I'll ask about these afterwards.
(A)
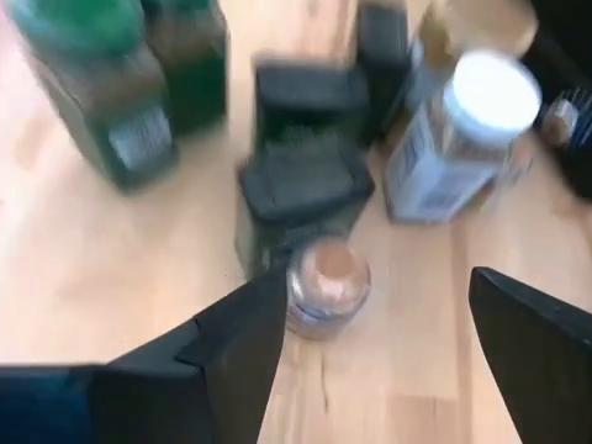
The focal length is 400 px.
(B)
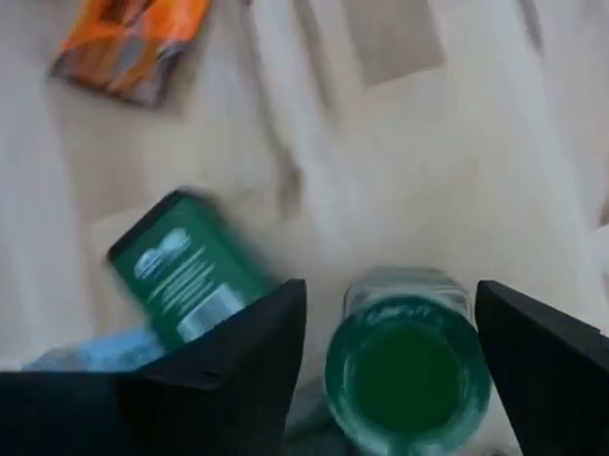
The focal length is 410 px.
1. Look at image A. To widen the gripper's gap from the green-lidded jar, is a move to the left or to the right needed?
right
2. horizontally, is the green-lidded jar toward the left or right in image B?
right
